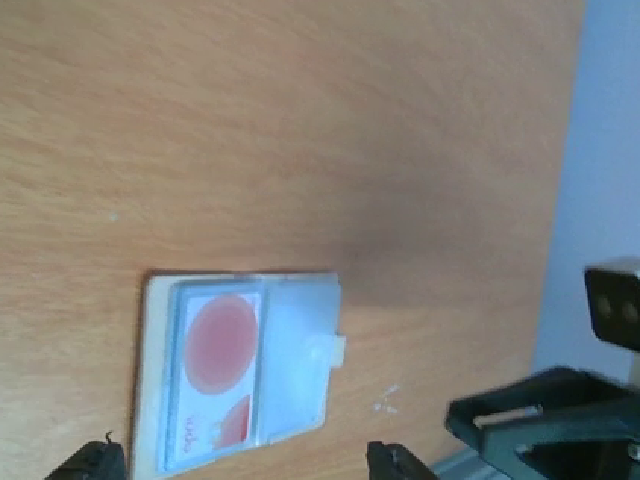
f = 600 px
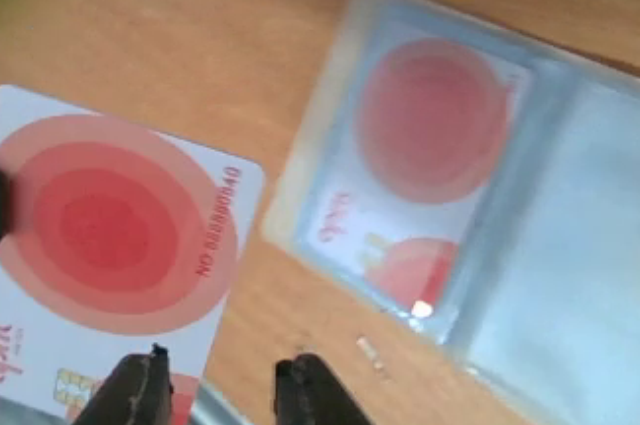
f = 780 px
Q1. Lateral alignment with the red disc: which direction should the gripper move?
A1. right

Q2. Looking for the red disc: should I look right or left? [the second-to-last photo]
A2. left

